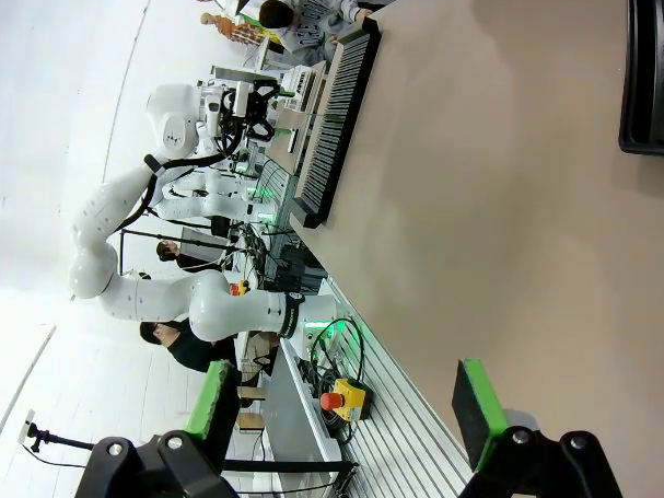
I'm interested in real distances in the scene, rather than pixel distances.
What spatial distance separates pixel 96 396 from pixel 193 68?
3.746 meters

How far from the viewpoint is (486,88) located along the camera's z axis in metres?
0.422

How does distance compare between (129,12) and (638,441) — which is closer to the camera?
(638,441)

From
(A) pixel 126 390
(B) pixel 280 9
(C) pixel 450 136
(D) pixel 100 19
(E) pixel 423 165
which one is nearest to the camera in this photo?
(C) pixel 450 136

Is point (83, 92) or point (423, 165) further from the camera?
point (83, 92)

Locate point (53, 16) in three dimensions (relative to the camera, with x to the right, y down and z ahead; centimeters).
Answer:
(-340.6, -287.3, 332.3)

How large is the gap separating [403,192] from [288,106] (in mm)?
1908

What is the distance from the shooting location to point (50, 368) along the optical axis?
2.885m

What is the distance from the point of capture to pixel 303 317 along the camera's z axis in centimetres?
102.8

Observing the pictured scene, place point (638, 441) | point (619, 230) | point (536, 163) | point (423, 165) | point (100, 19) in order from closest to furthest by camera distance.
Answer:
point (638, 441) → point (619, 230) → point (536, 163) → point (423, 165) → point (100, 19)

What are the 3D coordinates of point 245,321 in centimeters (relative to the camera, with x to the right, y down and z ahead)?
(-22.4, 18.6, 99.2)

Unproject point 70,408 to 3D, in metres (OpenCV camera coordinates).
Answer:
(-2.168, 1.302, 2.558)

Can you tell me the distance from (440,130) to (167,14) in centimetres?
479.1

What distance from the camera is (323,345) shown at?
1047 mm

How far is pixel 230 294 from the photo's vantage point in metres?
0.996

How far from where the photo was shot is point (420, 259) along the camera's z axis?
0.503 m

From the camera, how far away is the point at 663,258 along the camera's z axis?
20.2cm

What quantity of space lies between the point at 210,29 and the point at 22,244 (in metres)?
3.690

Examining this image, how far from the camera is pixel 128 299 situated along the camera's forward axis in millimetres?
897

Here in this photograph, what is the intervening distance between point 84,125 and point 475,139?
495.8 centimetres

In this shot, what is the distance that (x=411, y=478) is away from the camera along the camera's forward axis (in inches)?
24.71

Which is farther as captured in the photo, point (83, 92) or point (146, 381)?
point (83, 92)
